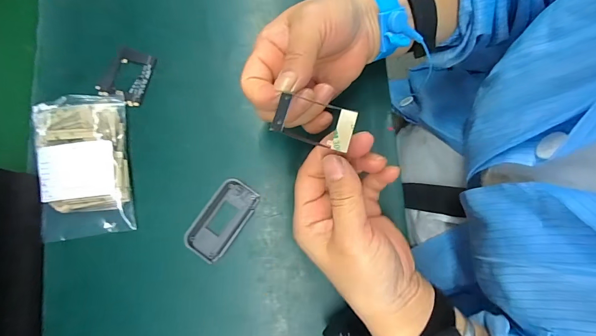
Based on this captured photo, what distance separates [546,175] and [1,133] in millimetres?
752

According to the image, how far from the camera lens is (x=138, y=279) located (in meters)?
0.303

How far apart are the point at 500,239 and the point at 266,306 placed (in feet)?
0.653

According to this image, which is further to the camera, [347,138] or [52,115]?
[52,115]

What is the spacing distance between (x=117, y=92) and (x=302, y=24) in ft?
0.705

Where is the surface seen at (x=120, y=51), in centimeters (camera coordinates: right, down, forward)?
(-18.3, -12.0, 34.2)

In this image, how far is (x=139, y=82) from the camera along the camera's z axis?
1.104 feet

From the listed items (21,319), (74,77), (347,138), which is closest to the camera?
(347,138)

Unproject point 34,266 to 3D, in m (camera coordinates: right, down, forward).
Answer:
(-0.235, 0.088, 0.295)

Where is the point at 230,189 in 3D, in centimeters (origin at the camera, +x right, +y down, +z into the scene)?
(-6.4, 2.1, 31.6)

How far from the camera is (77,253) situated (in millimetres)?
302

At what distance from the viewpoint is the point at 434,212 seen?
370 mm

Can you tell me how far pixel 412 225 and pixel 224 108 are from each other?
258 millimetres

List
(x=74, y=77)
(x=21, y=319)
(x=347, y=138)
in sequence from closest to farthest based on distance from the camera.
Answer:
(x=347, y=138) → (x=21, y=319) → (x=74, y=77)

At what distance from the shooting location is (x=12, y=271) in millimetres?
284

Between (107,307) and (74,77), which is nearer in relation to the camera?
(107,307)

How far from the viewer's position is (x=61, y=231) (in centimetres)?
30.2

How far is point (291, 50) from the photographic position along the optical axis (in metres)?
0.230

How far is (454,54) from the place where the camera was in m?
0.311

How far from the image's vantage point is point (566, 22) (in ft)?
0.698

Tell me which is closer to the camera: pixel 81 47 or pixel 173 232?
pixel 173 232

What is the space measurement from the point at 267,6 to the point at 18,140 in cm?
51.8
